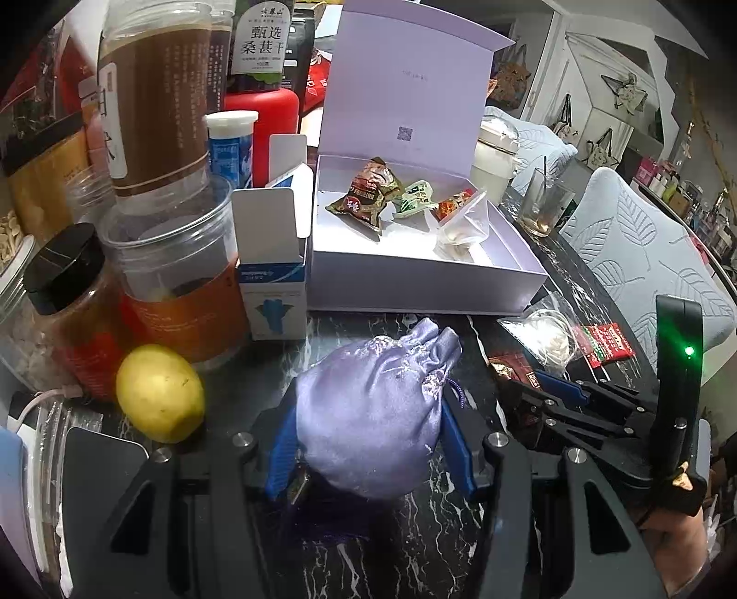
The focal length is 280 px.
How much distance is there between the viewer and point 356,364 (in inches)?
3.84

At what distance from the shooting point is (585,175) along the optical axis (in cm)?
159.9

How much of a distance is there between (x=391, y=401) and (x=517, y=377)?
0.161 m

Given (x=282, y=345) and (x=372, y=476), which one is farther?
(x=282, y=345)

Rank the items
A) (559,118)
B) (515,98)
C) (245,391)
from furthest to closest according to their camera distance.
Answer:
(515,98)
(559,118)
(245,391)

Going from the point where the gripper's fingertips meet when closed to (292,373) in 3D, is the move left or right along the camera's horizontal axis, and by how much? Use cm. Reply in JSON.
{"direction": "left", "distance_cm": 5.1}

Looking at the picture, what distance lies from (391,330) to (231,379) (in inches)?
5.07

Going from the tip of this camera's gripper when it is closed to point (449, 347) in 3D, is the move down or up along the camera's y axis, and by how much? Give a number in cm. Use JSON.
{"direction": "up", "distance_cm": 2.1}

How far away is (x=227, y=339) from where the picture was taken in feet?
0.553

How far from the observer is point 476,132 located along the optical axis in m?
0.329

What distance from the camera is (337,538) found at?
0.385 feet

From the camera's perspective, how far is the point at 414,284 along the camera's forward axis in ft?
0.720

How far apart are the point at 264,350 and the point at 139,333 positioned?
0.091 metres

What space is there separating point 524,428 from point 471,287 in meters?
0.125

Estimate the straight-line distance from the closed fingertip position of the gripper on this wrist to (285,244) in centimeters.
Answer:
8.2

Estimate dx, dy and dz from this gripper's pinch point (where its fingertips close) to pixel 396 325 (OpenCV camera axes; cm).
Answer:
(2.5, -2.3, 10.2)

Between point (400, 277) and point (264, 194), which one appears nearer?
point (264, 194)

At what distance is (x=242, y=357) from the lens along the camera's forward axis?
7.28 inches

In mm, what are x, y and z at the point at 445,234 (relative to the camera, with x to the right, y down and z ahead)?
(86, -84, 295)

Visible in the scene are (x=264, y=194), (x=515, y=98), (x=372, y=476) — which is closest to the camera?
(x=372, y=476)

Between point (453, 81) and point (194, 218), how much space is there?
0.376 meters

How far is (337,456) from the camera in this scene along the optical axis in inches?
3.30

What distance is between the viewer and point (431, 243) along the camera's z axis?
322 mm

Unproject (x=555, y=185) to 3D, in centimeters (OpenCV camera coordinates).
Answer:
(31.3, -20.8, 35.8)

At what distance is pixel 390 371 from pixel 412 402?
0.013 m

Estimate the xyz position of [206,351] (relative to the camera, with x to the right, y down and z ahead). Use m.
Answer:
(-0.102, 0.026, 0.158)

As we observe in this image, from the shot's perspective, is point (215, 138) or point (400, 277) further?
point (400, 277)
